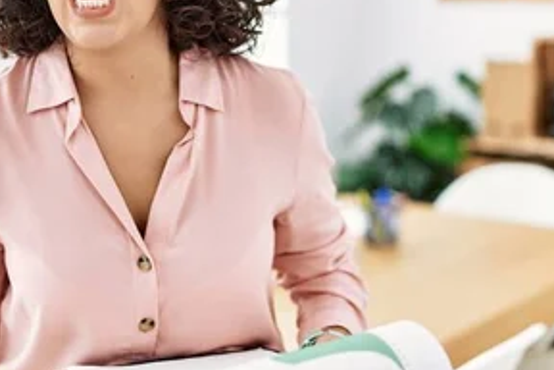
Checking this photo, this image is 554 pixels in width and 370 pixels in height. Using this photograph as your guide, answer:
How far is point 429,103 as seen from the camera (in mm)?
4140

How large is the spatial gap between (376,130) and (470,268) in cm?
227

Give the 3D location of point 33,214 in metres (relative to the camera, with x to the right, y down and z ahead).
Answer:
(-0.23, 0.03, 1.07)

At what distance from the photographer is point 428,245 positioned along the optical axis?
268 centimetres

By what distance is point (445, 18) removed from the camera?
4.39 meters

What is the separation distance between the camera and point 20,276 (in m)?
1.08

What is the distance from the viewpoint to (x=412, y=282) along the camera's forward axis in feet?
7.73

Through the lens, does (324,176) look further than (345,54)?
No

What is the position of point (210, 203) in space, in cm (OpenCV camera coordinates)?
(-7, 2, 111)

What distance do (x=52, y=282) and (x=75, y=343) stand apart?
7 centimetres

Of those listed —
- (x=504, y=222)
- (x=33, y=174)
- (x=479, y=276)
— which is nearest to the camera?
(x=33, y=174)

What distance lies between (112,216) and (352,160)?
3581 millimetres

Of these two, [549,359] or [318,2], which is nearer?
[549,359]

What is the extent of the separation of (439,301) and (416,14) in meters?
2.45

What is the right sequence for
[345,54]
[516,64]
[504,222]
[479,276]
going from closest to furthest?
[479,276]
[504,222]
[516,64]
[345,54]

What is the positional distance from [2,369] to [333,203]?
0.40 metres

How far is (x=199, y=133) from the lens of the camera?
112 cm

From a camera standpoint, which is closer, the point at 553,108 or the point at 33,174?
the point at 33,174

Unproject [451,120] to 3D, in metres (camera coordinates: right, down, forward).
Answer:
(0.66, -0.24, 4.17)

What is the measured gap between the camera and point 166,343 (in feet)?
3.62

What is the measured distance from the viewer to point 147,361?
109cm

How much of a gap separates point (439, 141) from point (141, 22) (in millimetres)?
3021

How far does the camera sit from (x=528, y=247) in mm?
2655
